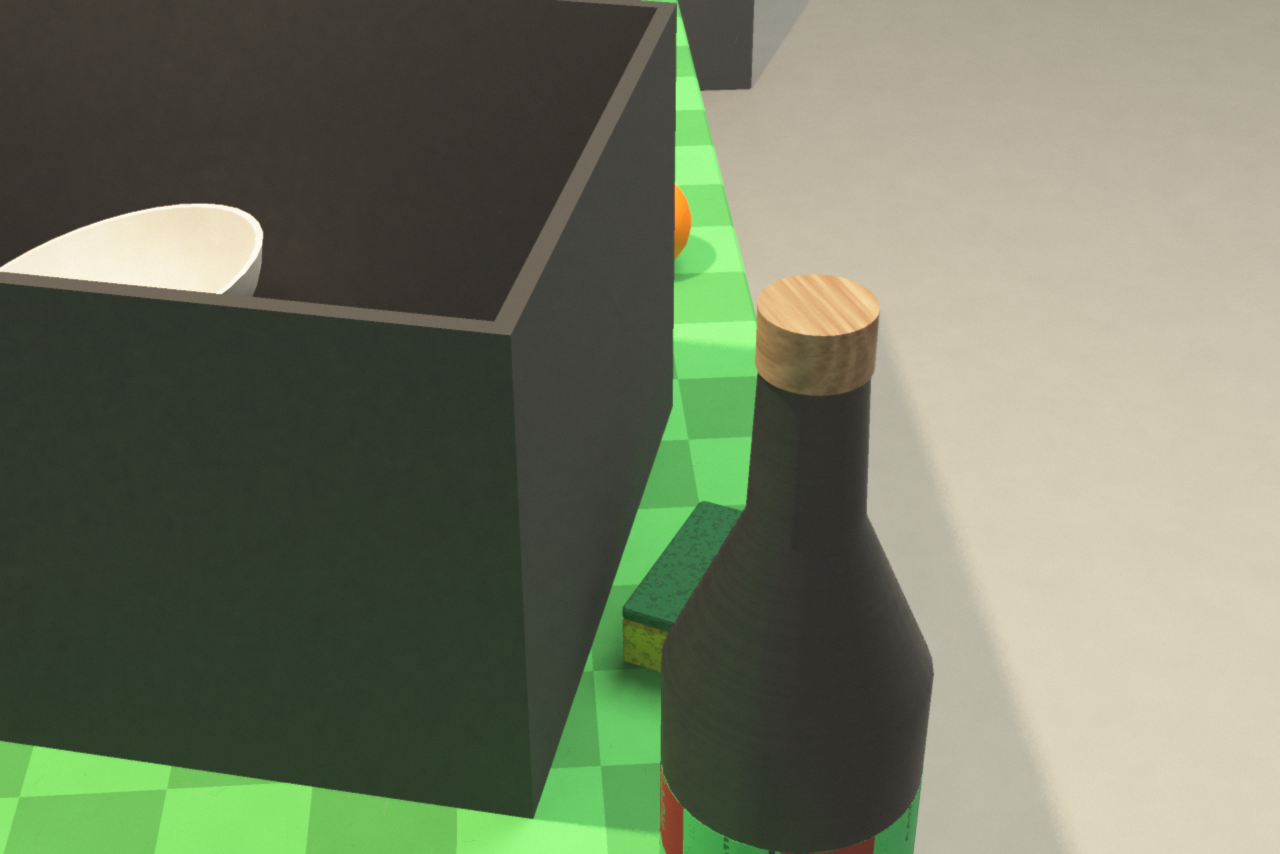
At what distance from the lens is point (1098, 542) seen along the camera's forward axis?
1998mm

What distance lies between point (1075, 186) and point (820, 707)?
92.37 inches

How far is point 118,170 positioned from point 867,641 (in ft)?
1.946

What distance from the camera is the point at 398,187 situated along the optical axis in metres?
0.916

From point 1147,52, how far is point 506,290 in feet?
8.042

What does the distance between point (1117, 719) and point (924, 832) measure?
0.822ft

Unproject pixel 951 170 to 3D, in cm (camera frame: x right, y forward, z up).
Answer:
(46.5, 275.7, 38.3)

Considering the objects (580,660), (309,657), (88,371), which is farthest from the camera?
(580,660)

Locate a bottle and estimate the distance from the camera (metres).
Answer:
[799, 620], 0.478 metres

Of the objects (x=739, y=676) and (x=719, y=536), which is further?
(x=719, y=536)

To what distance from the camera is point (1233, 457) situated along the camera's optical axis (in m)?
2.132

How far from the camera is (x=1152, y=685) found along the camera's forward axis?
180.7 centimetres

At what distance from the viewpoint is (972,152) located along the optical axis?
9.213ft

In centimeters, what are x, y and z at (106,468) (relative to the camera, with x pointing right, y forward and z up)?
(-19.2, 66.3, -1.5)

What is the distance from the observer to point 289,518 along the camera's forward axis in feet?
2.163

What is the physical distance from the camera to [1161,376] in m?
2.277

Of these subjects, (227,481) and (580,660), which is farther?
(580,660)

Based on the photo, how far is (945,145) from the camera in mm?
2829
